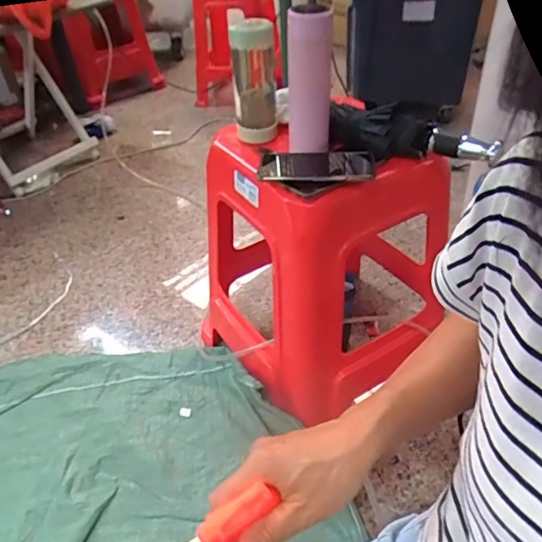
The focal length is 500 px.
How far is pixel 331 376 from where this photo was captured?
83.0 cm

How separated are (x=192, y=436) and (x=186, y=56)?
1670 mm

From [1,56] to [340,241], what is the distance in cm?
175.7

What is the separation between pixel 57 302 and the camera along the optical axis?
3.989 ft

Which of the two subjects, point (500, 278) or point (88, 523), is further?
point (88, 523)

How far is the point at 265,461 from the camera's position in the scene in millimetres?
360

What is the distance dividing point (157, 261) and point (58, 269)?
25.5 cm

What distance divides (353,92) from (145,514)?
1.33m

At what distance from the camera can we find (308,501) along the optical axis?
1.129 feet

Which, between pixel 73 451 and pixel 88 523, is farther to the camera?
pixel 73 451

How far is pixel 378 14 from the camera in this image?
1518 mm

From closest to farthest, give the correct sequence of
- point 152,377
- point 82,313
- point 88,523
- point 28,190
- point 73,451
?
point 88,523 < point 73,451 < point 152,377 < point 82,313 < point 28,190

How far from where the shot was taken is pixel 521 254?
0.859 ft

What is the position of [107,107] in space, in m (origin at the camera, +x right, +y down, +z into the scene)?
(-0.567, -0.564, 1.713)

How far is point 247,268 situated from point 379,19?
0.98 m

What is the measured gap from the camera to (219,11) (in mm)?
1765

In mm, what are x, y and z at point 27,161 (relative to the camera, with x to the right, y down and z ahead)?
(-766, -345, 1559)

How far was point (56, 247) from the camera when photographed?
133.9cm

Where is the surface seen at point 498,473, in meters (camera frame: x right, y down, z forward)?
(0.126, 0.112, 0.274)

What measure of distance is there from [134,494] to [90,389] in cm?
25.5

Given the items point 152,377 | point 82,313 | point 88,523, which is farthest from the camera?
point 82,313

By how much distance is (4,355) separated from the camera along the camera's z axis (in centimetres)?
109.3

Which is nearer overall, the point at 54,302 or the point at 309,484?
the point at 309,484
